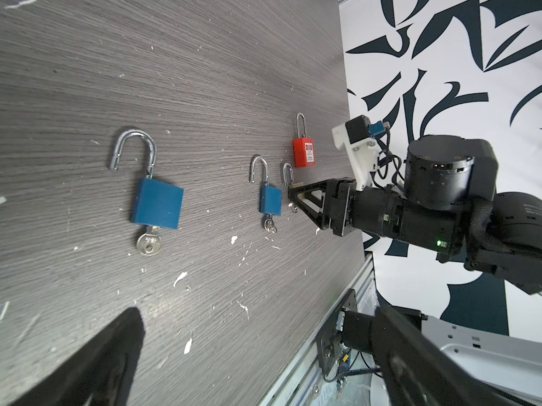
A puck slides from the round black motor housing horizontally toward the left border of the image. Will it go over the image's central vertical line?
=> Yes.
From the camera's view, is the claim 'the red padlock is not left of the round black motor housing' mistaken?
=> Yes.
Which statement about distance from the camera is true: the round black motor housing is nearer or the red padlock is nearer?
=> The round black motor housing is nearer.
